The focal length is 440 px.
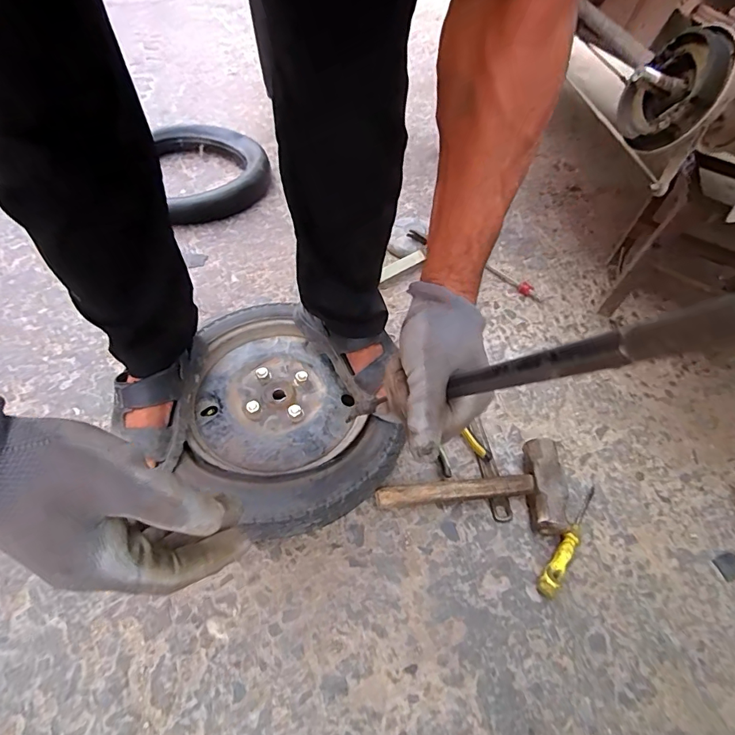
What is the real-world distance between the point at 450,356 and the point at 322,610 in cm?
46.7

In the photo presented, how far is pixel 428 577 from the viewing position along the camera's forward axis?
2.070 ft

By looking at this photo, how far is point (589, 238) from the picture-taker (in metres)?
1.189

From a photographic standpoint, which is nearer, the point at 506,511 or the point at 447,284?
the point at 447,284

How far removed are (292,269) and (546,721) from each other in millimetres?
910

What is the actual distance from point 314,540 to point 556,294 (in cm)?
77.5

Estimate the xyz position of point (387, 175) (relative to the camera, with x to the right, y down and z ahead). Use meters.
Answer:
(0.023, -0.220, 0.502)

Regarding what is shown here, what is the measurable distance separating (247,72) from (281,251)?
106.2cm

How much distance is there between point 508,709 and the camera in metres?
0.545

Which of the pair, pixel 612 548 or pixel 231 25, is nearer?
pixel 612 548

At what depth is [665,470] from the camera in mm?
763

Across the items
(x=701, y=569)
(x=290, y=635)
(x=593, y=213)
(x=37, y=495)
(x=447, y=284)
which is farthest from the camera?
(x=593, y=213)

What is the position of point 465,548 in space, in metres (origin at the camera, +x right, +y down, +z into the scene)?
(0.148, 0.272, 0.658)

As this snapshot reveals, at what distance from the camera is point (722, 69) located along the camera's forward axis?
507mm

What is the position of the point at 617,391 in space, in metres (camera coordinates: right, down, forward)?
(0.495, 0.047, 0.866)

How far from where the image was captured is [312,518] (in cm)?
61.4

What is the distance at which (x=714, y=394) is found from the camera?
0.881 m

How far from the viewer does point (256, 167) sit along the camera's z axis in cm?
117.9

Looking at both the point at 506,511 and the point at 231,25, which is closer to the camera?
the point at 506,511

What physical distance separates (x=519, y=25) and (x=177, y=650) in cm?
73.0

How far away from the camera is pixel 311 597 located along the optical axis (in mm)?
607

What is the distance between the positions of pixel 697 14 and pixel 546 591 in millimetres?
842

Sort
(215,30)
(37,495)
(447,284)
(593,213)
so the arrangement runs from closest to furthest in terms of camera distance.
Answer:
1. (37,495)
2. (447,284)
3. (593,213)
4. (215,30)
